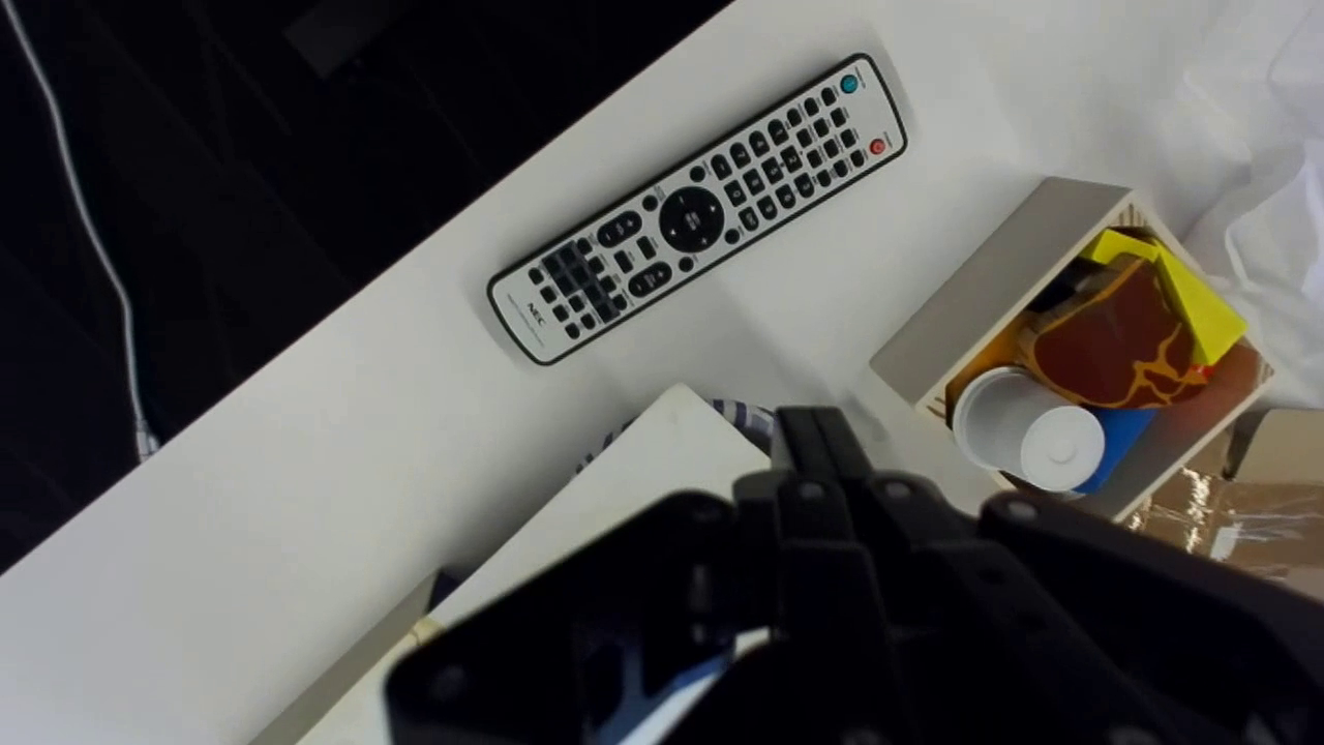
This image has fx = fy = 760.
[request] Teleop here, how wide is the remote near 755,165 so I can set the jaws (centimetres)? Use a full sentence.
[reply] The width across the remote near 755,165 works out to 4.7 centimetres.
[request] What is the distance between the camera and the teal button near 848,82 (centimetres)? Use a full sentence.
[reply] Relative to the camera, the teal button near 848,82 sits at a depth of 33.7 centimetres.
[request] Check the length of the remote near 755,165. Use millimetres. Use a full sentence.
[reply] At full length, the remote near 755,165 measures close to 207 millimetres.
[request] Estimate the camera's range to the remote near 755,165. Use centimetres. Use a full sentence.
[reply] Looking through the camera, the remote near 755,165 is about 34.6 centimetres away.
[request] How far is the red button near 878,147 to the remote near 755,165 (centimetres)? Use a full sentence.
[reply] A straight line from the red button near 878,147 to the remote near 755,165 would be 5.7 centimetres long.
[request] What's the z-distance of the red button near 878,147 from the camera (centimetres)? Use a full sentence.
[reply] In this image, the depth of the red button near 878,147 is roughly 34.8 centimetres.
